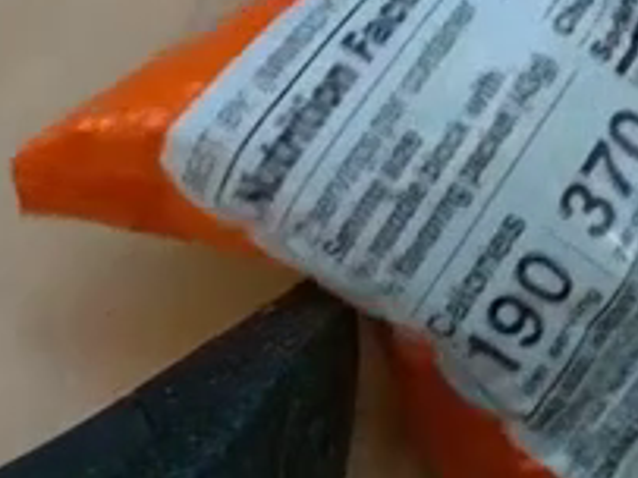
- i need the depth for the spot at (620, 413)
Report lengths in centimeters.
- 9.3 cm
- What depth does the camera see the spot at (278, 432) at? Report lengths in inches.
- 3.2 in
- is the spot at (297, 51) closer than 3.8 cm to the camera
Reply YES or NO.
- NO
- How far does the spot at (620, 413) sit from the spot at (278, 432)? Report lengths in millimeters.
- 33 mm
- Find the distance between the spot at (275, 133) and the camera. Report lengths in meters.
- 0.092 m
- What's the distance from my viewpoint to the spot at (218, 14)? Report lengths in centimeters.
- 14.6 cm
